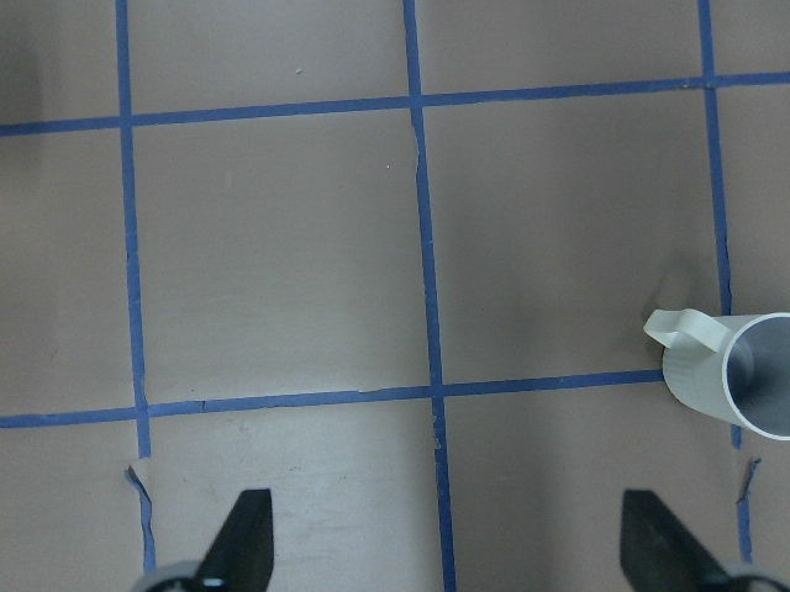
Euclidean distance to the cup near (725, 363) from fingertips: 0.290 m
